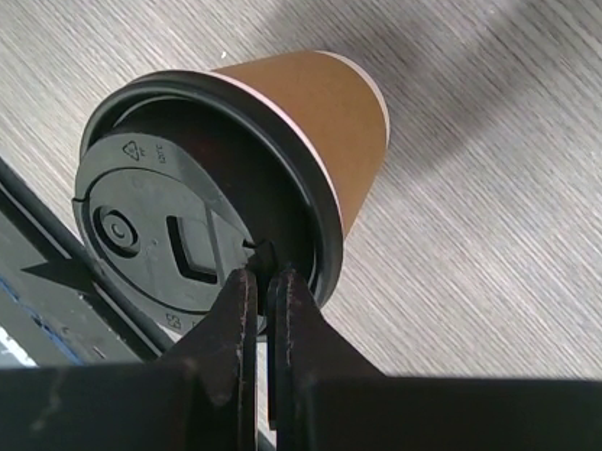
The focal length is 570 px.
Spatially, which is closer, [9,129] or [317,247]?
[317,247]

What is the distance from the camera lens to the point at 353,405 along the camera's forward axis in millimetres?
34

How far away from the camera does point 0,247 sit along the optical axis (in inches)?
15.46

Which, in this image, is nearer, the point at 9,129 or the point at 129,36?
the point at 129,36

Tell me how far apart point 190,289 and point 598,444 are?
14.1cm

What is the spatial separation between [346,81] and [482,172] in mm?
68

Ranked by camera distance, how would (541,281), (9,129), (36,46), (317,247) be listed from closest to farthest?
(317,247), (541,281), (36,46), (9,129)

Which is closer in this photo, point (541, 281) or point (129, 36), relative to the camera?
point (541, 281)

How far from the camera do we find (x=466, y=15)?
20.1 cm

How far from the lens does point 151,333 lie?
38.3 cm

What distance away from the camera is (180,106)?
0.490 feet

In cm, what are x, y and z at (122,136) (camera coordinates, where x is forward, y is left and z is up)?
(14.5, 4.6, 2.3)

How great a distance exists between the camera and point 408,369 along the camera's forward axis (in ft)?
0.951

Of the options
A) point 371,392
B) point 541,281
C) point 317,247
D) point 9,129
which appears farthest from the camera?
point 9,129

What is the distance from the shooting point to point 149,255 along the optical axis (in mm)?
166

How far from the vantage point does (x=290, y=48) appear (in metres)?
0.235

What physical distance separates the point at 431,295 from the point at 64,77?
8.63 inches

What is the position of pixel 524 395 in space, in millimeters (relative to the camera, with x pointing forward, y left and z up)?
(34, -13, -10)

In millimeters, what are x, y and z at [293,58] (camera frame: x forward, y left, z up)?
(203, 3, 60)

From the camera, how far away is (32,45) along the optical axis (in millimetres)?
295

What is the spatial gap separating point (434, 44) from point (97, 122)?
0.125 m

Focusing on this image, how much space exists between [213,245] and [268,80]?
0.051m
